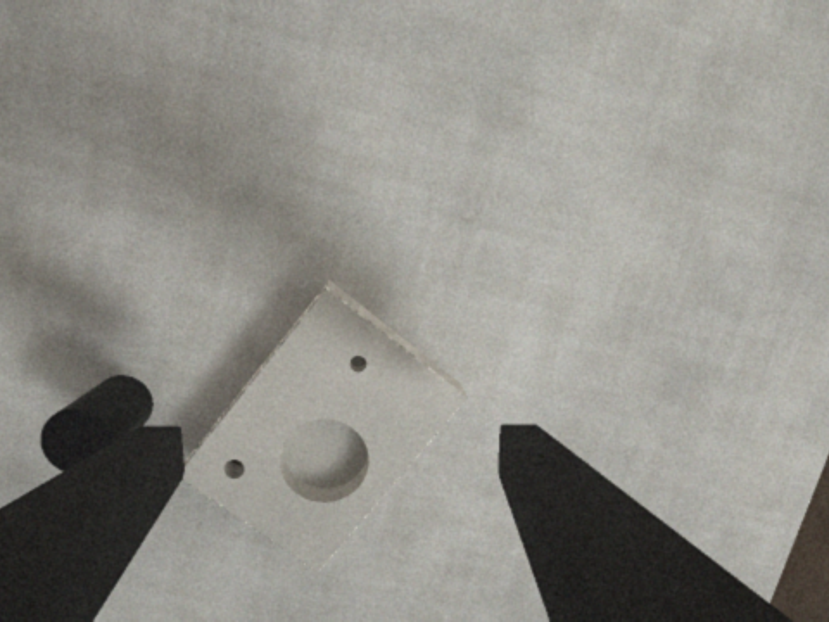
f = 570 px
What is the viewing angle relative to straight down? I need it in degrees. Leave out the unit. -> 12
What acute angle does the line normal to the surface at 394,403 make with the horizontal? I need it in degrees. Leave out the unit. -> 90
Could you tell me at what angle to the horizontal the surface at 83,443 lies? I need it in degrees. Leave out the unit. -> 0
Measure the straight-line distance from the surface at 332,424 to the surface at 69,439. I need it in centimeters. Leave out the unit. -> 7
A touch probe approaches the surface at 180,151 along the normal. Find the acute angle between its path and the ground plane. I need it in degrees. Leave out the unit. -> 90
